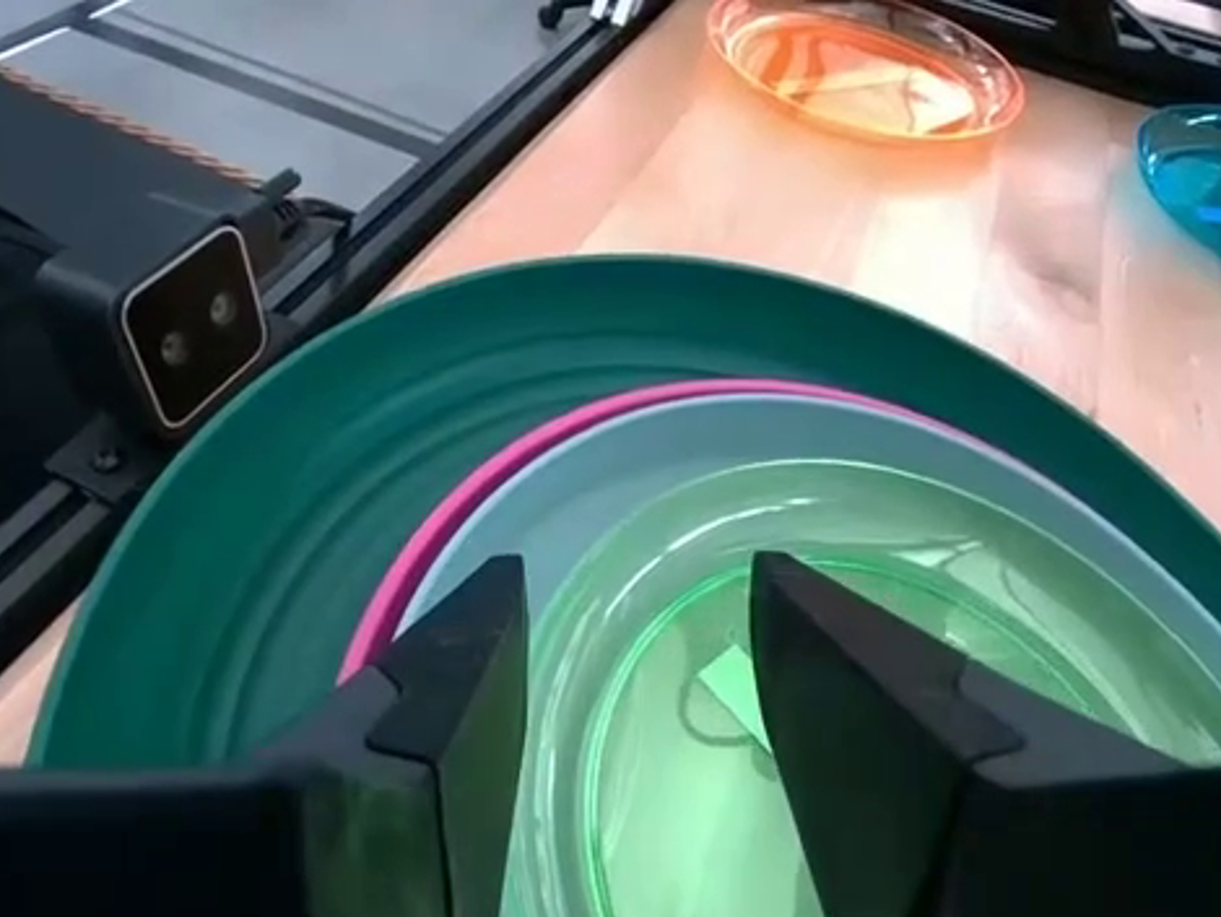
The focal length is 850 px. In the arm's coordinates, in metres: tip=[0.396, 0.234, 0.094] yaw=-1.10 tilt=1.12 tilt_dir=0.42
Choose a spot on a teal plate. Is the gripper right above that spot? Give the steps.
Teal plate: at (276, 518)
Spot straight below the gripper: (585, 786)
Gap right in the picture ~ -0.065 m
Gap up in the picture ~ 0.055 m
Picture right, in the arm's axes = (cos(yaw), sin(yaw)) = (cos(-1.10), sin(-1.10)) = (0.454, -0.891)
Picture up, in the arm's axes = (-sin(yaw), cos(yaw)) = (0.891, 0.454)
Move = gap right * picture right + gap up * picture up = -0.065 * (0.454, -0.891) + 0.055 * (0.891, 0.454) = (0.019, 0.083) m
New position = tip + move = (0.396, 0.234) + (0.019, 0.083) = (0.415, 0.317) m
Length of the move = sqrt(0.019**2 + 0.083**2) = 0.085 m
Lined up (within 0.02 m)? 0.085 >= 0.02, so no
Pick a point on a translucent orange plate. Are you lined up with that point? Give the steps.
Translucent orange plate: at (876, 68)
Spot straight below the gripper: (585, 786)
Gap right in the picture ~ 0.159 m
Gap up in the picture ~ 0.378 m
Picture right, in the arm's axes = (cos(yaw), sin(yaw)) = (cos(-1.10), sin(-1.10)) = (0.454, -0.891)
Picture up, in the arm's axes = (-sin(yaw), cos(yaw)) = (0.891, 0.454)
Move = gap right * picture right + gap up * picture up = 0.159 * (0.454, -0.891) + 0.378 * (0.891, 0.454) = (0.409, 0.030) m
New position = tip + move = (0.396, 0.234) + (0.409, 0.030) = (0.805, 0.264) m
Length of the move = sqrt(0.409**2 + 0.030**2) = 0.410 m
Lined up (within 0.02 m)? 0.410 >= 0.02, so no
